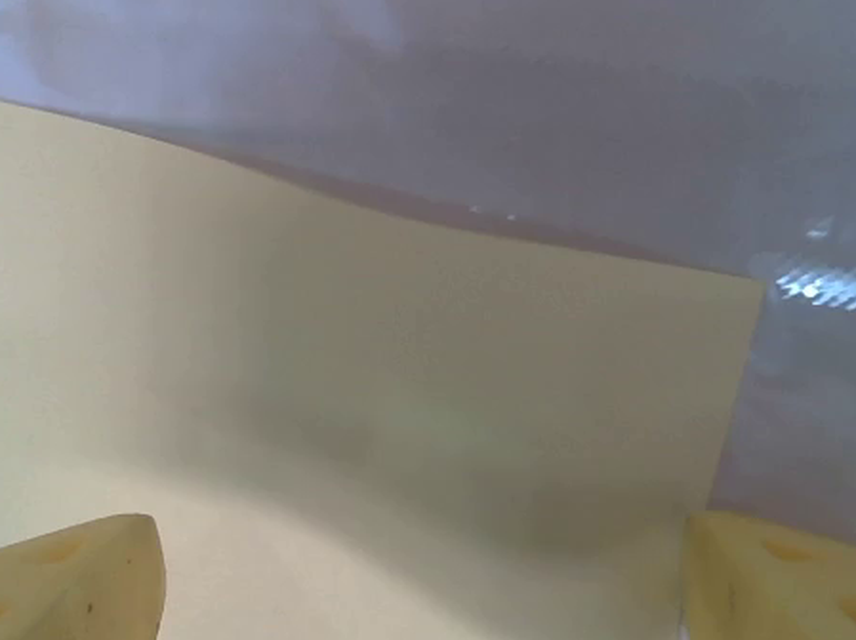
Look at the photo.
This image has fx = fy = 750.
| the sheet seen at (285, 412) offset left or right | left by 19 millimeters |
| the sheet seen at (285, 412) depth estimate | 106 millimeters |
